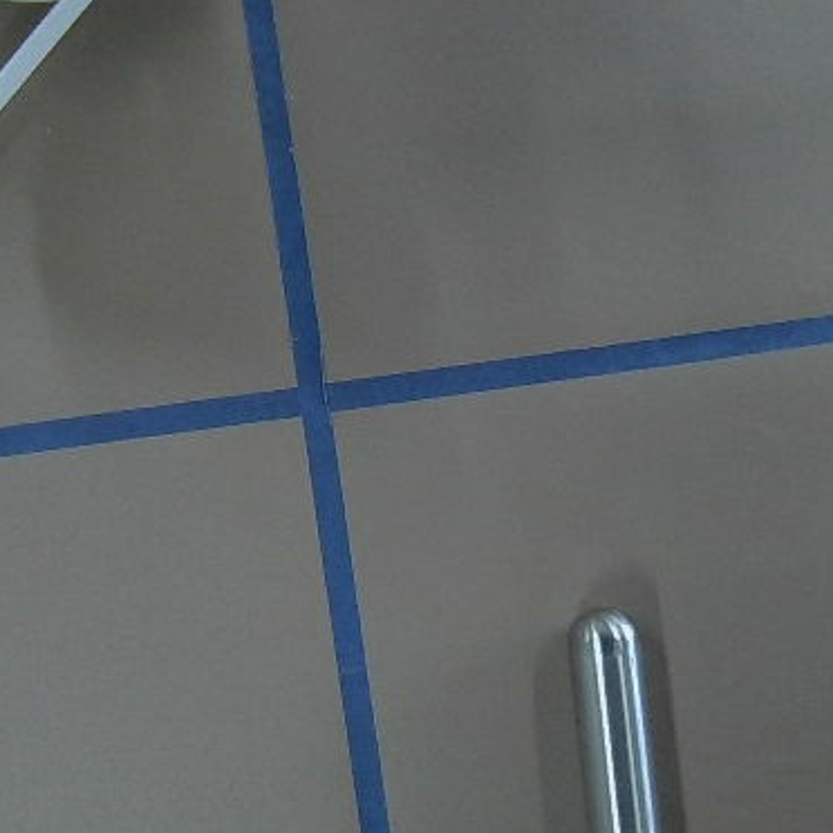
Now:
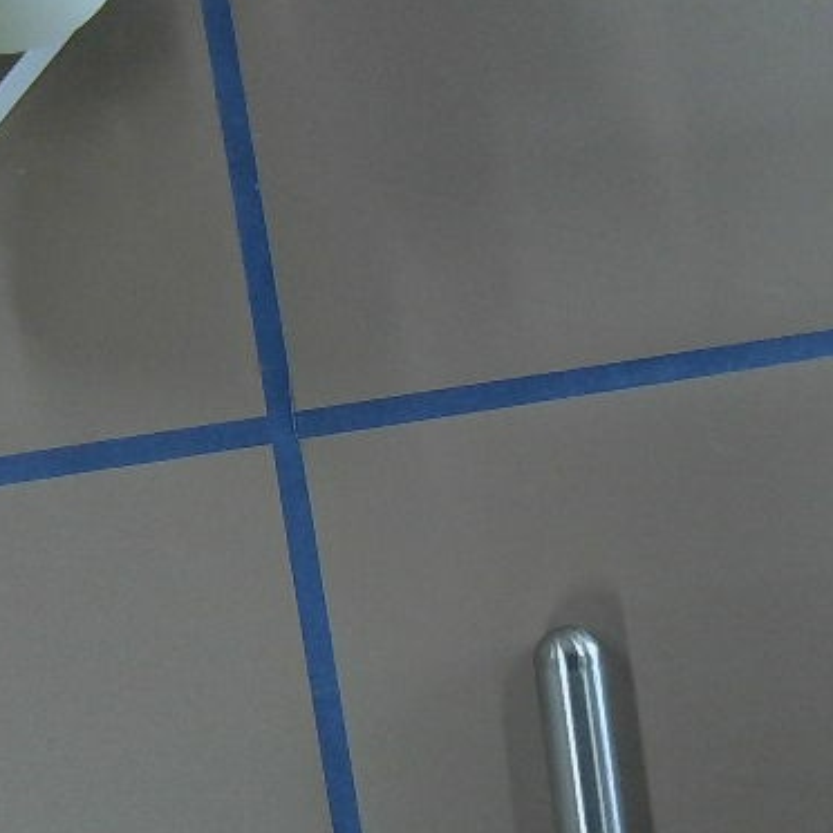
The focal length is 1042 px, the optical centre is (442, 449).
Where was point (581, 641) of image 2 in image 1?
[616, 624]
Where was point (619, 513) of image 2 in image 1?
[656, 494]
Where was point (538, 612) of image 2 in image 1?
[572, 594]
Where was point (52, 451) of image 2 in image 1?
[76, 420]
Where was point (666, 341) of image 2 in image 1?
[708, 318]
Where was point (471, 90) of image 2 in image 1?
[513, 55]
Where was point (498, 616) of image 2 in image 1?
[530, 598]
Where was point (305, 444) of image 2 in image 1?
[337, 417]
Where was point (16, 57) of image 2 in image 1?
[49, 6]
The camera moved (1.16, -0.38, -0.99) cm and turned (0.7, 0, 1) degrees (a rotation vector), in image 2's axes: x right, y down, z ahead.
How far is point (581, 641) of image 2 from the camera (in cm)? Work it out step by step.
Same point in image 1: (616, 624)
Lens distortion: small
With the camera's turn undone = (616, 624) rotated by (-0.7, 0, -1) degrees = (620, 634)
Shift in x = 620 - 581 = 39 px
Pixels from centre = 620 - 442 = 178 px
Depth = (focal length * move right - pixels from centre * move ahead) / shift = (1042 * 1.16 - 178 * (-0.99)) / 39 = (1208.72 - (-176.22)) / 39 = 1384.94 / 39 = 35.5 cm
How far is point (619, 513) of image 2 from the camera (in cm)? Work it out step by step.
Same point in image 1: (656, 494)
Lens distortion: small
With the camera's turn undone = (656, 494) rotated by (-0.7, 0, -1) degrees = (657, 503)
Shift in x = 657 - 619 = 38 px
Pixels from centre = 657 - 442 = 215 px
Depth = (focal length * move right - pixels from centre * move ahead) / shift = (1042 * 1.16 - 215 * (-0.99)) / 38 = (1208.72 - (-212.85)) / 38 = 1421.57 / 38 = 37.4 cm
